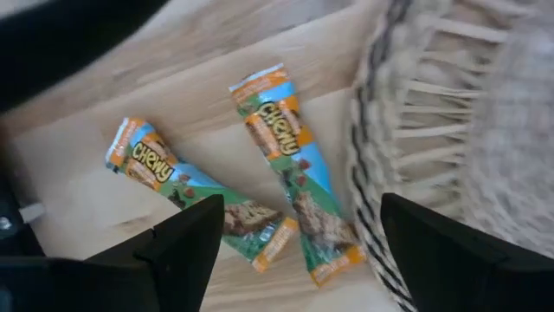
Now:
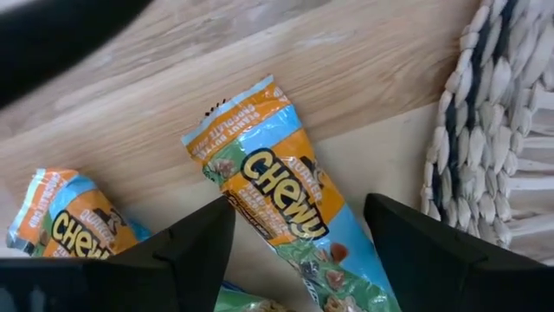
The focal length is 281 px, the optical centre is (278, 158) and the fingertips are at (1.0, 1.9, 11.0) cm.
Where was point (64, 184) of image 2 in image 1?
[138, 128]
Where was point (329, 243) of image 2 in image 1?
[299, 158]
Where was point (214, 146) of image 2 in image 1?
[244, 96]
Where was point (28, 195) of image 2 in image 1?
[117, 136]
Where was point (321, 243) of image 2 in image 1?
[295, 158]
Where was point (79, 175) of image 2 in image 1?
[146, 124]
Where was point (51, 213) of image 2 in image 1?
[131, 144]
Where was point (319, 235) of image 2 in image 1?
[295, 152]
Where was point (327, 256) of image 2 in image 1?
[297, 165]
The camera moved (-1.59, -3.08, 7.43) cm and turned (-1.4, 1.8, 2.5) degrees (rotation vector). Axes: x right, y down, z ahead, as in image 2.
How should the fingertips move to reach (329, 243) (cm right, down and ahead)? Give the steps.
Match in image 1: (299, 158)
Lens distortion: small
Corrected for the turn = (299, 158) rotated by (1.4, -1.8, -2.5) degrees = (290, 150)
Shift in y = 150 - 243 = -93 px
Pixels from centre = 150 - 158 = -8 px
Depth = (focal length × move down - pixels from centre × move ahead) / shift = (281 × (-3.08) - (-8) × 7.43) / (-93) = (-865.48 - (-59.44)) / (-93) = -806.04 / (-93) = 8.7 cm
Right of the camera = (x - centre x) × depth / focal length = (329 - 278) × 8.7 / 281 = 1.6 cm
Down from the camera = (y - centre y) × depth / focal length = (243 - 158) × 8.7 / 281 = 2.6 cm
From the fingertips = (right, down, depth) - fingertips = (1.6, 2.6, 8.7) - (1.0, 1.9, 11.0) = (0.6, 0.7, -2.3) cm
If I closed now, would that point be between the fingertips? yes
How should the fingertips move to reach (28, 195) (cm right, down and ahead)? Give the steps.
Match in image 1: (117, 136)
Lens distortion: small
Corrected for the turn = (117, 136) rotated by (1.4, -1.8, -2.5) degrees = (104, 136)
Shift in x = 104 - 28 = 76 px
Pixels from centre = 104 - 278 = -174 px
Depth = (focal length × move right - pixels from centre × move ahead) / shift = (281 × (-1.59) - (-174) × 7.43) / 76 = (-446.79 - (-1292.82)) / 76 = 846.03 / 76 = 11.1 cm
Right of the camera = (x - centre x) × depth / focal length = (28 - 278) × 11.1 / 281 = -9.9 cm
Down from the camera = (y - centre y) × depth / focal length = (195 - 158) × 11.1 / 281 = 1.5 cm
From the fingertips = (right, down, depth) - fingertips = (-9.9, 1.5, 11.1) - (1.0, 1.9, 11.0) = (-10.9, -0.4, 0.1) cm
If I closed now, would that point be between the fingertips? no
